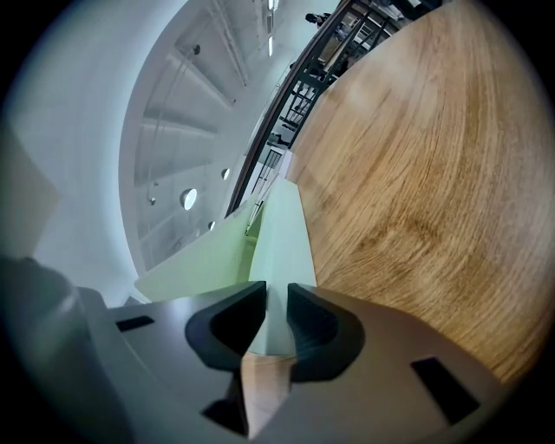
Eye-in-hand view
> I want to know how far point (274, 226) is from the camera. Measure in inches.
Approx. 5.9 inches
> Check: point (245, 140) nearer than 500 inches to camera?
Yes
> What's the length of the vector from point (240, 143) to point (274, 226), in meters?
Approx. 7.100 meters
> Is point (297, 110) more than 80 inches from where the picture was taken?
Yes
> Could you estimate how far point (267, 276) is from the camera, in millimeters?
Approx. 116 millimeters
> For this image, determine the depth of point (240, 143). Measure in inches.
Approx. 231.3 inches
